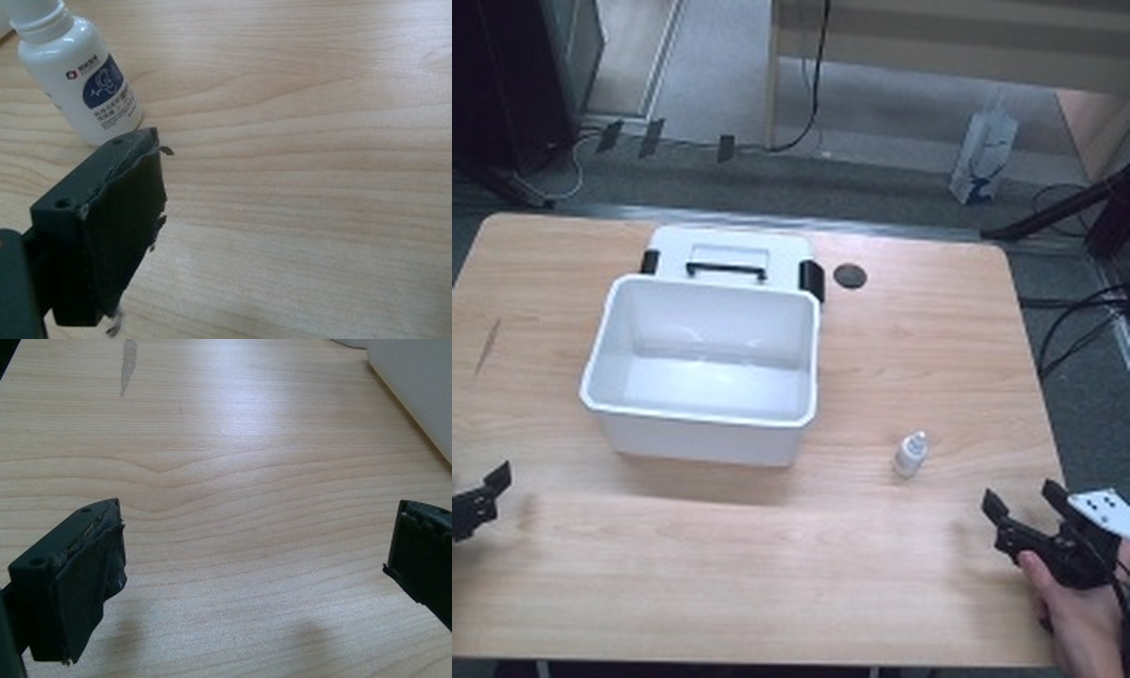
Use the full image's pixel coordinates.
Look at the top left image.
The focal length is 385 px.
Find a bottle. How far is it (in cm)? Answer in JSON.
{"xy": [69, 66], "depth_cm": 14.7}
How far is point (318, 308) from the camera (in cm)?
11.2
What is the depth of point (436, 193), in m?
0.132
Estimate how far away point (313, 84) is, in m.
0.182
